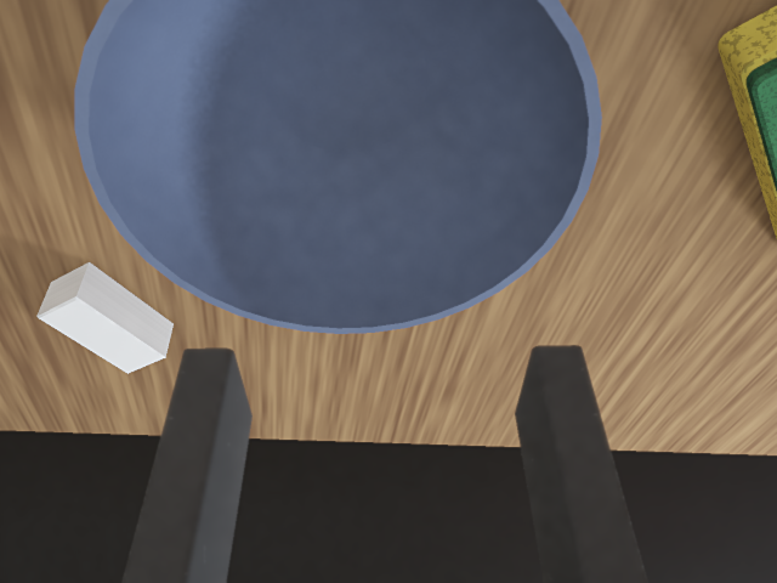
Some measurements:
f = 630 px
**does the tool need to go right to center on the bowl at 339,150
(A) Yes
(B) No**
(B) No

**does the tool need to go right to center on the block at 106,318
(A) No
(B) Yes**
(A) No

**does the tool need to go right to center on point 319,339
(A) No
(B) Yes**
(A) No

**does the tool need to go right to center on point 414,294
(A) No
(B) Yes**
(B) Yes

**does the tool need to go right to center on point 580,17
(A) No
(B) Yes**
(B) Yes

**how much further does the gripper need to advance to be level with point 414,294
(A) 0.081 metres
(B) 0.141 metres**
(A) 0.081 metres

